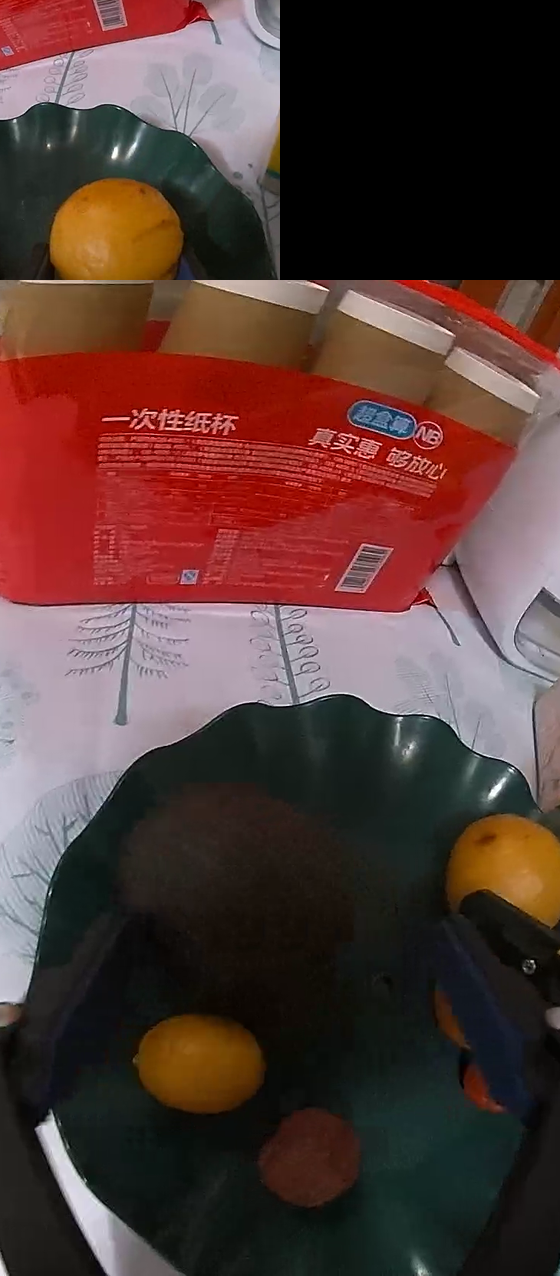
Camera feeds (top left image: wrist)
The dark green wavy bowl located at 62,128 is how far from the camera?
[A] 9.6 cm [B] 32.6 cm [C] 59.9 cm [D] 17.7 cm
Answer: [D]
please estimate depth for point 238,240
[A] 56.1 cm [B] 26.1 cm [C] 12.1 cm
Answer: [C]
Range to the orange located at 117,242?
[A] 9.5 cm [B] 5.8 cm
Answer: [A]
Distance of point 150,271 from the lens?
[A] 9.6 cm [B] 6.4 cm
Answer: [A]
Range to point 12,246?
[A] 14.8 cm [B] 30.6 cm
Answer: [A]
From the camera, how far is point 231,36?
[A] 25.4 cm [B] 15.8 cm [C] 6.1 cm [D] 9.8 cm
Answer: [A]
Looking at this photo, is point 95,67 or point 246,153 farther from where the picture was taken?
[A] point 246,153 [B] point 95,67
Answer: [B]
